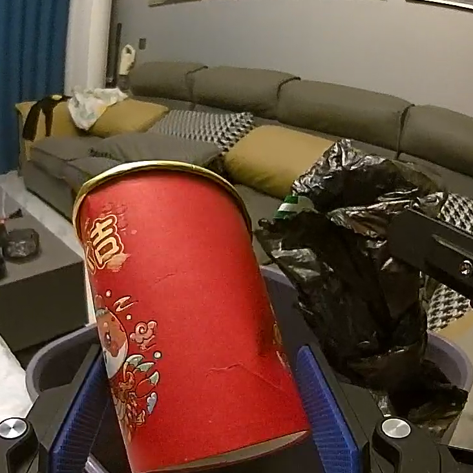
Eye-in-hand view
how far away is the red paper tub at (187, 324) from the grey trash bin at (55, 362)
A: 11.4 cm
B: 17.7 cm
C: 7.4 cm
B: 17.7 cm
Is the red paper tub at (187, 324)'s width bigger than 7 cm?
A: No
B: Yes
A: No
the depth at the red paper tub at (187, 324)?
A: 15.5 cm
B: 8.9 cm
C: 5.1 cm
B: 8.9 cm
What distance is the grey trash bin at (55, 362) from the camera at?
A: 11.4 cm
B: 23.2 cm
B: 23.2 cm
